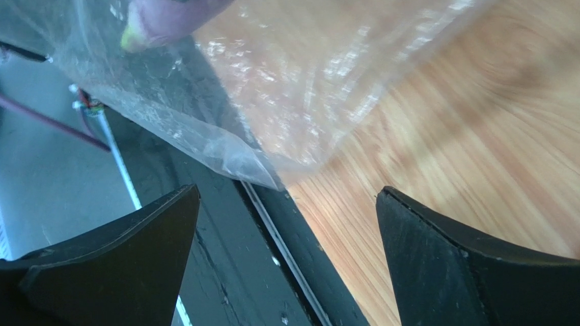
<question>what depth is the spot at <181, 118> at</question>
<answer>12.3 inches.</answer>
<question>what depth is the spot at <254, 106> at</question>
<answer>10.6 inches.</answer>
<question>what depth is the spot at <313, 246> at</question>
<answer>9.5 inches.</answer>
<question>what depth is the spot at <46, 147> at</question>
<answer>18.5 inches.</answer>
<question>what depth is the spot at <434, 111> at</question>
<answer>7.7 inches.</answer>
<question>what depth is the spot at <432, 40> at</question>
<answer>7.8 inches.</answer>
